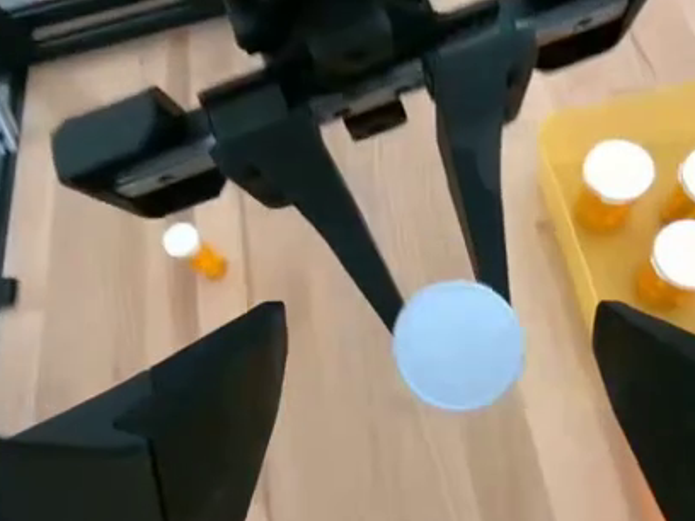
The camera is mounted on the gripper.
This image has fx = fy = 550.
Operator: What's the depth to the cap located at (457, 346)? Round it.
Robot: Looks like 11 cm.
Operator: The cap located at (457, 346) less wide than 5 cm? (yes/no)
Robot: Yes
